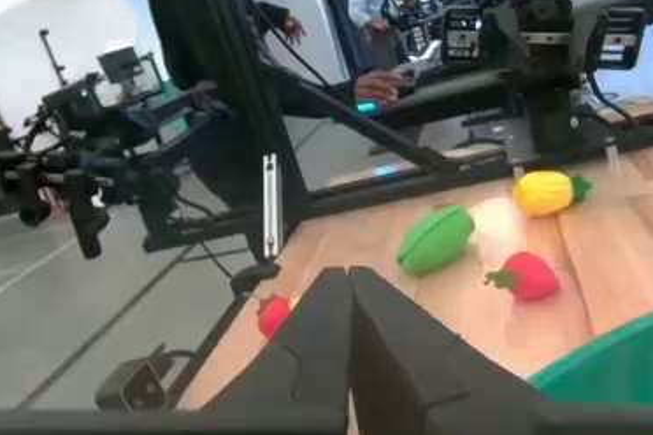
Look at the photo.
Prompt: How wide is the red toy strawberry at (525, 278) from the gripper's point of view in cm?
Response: 4.4 cm

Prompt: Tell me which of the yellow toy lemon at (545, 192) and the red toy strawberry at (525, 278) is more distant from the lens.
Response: The yellow toy lemon

